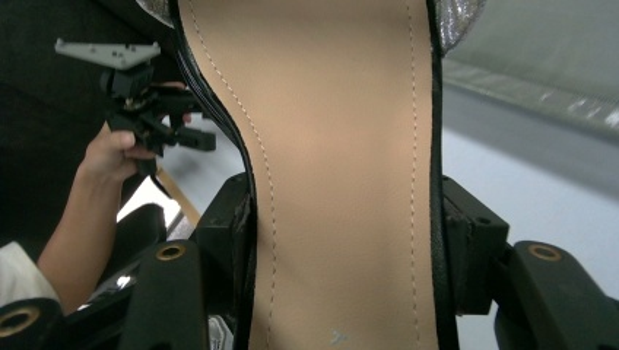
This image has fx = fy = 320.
Prompt: Give a pixel on the insole, and its distance along the optical axis in millimetres.
Response: (343,159), 80 millimetres

